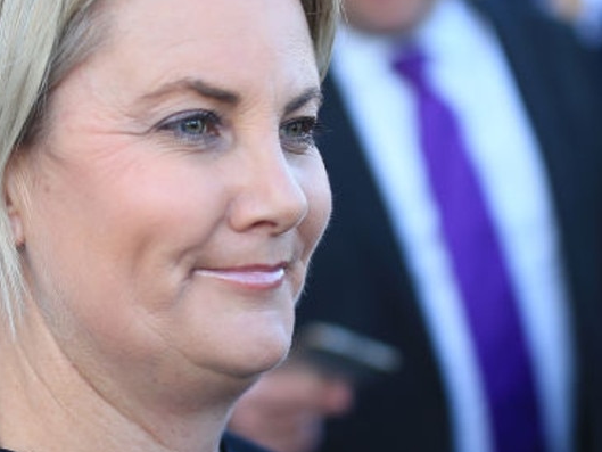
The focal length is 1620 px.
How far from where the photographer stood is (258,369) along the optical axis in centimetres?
157

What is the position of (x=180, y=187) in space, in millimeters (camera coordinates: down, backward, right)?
(-37, -1550, -116)

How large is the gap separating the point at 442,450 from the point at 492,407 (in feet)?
0.58

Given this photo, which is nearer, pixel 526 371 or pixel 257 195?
pixel 257 195

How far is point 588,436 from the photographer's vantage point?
304 centimetres

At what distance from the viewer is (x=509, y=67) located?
3.05 metres

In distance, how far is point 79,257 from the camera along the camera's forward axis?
5.12 feet

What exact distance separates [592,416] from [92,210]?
5.47 ft

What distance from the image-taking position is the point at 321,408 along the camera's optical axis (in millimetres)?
2501

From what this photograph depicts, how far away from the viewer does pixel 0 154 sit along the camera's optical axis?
155cm

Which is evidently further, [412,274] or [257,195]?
[412,274]

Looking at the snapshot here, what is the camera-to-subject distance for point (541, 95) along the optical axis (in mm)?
3036

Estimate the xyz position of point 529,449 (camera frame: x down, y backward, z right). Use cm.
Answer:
(40, -297, 41)

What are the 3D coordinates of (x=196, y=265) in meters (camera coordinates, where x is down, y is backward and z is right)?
(0.04, -1.56, -0.10)

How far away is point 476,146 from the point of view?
2.98m

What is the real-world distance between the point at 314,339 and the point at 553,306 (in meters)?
0.61

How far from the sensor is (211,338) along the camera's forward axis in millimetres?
1565

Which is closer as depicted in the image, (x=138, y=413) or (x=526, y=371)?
(x=138, y=413)

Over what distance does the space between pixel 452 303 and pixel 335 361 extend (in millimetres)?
442

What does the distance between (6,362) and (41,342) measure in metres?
0.06

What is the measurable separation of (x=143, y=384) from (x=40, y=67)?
33 centimetres
